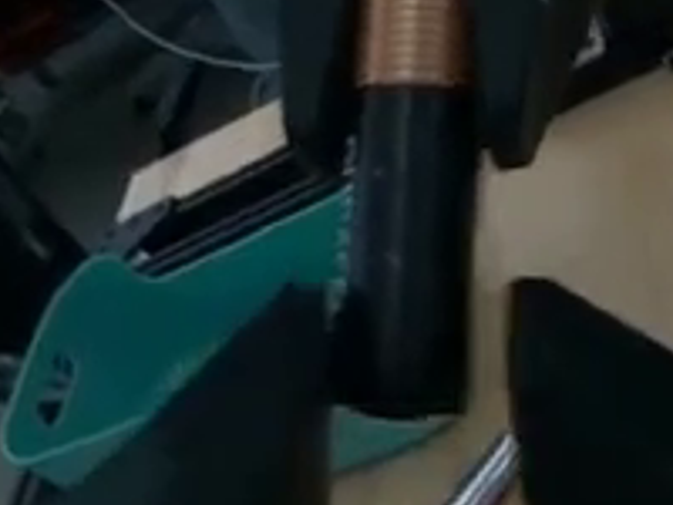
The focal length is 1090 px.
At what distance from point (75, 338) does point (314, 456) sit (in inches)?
18.83

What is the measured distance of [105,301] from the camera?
1.840 feet

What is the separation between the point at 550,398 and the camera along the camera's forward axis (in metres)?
0.090

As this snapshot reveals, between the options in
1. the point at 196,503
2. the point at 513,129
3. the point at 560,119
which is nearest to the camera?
the point at 196,503

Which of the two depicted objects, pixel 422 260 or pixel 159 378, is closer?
pixel 422 260

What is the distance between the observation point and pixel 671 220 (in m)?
0.465

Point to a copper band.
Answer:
[412,18]

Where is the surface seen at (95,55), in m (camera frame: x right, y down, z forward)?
(-0.849, -0.697, 3.771)

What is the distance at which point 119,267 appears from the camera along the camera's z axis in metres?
0.563

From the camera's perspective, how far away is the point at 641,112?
20.87 inches

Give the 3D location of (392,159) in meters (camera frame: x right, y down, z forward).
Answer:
(0.005, -0.009, 0.106)

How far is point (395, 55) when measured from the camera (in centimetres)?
10.7

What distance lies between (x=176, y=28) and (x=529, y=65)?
297.4 centimetres

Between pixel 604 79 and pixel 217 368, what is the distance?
1.658ft

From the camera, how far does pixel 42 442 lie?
490 mm

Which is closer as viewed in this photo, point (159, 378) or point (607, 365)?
point (607, 365)

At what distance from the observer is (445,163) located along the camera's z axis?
0.350 ft

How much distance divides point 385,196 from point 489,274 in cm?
40.5
